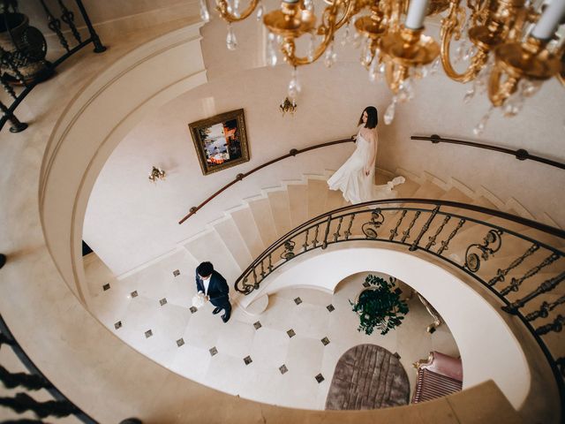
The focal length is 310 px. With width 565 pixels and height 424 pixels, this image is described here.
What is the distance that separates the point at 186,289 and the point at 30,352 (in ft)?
17.3

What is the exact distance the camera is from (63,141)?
2.67 meters

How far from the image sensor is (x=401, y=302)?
21.7 ft

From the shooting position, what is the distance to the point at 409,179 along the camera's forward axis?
6559 mm

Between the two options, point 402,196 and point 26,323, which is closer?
point 26,323

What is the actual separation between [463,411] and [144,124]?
5.50 meters

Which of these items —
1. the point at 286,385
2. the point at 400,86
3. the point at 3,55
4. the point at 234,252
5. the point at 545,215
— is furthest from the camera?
the point at 234,252

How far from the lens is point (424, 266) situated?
166 inches

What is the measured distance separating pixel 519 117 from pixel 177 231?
21.4 ft

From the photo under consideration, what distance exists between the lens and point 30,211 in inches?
85.4

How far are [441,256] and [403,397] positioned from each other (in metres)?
3.38

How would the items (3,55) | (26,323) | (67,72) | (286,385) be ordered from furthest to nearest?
1. (286,385)
2. (67,72)
3. (3,55)
4. (26,323)

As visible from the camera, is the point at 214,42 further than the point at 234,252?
No

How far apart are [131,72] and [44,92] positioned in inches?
32.8

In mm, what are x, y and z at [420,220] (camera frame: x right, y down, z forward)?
(2261, 137, 5145)

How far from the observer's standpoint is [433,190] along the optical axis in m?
5.96

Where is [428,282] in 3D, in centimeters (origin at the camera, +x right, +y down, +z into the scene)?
(201, 97, 433)

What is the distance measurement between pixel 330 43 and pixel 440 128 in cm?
467

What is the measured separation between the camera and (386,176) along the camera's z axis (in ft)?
22.8

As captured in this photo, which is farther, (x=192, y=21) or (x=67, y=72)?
(x=192, y=21)

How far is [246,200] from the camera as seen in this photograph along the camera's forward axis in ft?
24.3

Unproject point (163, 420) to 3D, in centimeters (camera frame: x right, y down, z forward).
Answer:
(-64, 113, 170)

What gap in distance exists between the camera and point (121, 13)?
3.39 m
